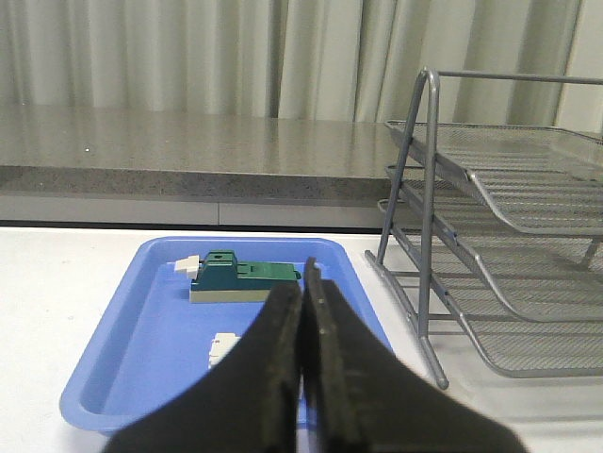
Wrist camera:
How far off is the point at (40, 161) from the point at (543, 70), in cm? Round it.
134 centimetres
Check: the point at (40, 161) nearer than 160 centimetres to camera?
yes
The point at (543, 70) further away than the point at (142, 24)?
yes
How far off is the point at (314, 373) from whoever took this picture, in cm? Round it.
9 centimetres
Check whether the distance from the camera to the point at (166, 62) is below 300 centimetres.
yes
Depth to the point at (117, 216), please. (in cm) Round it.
71 centimetres
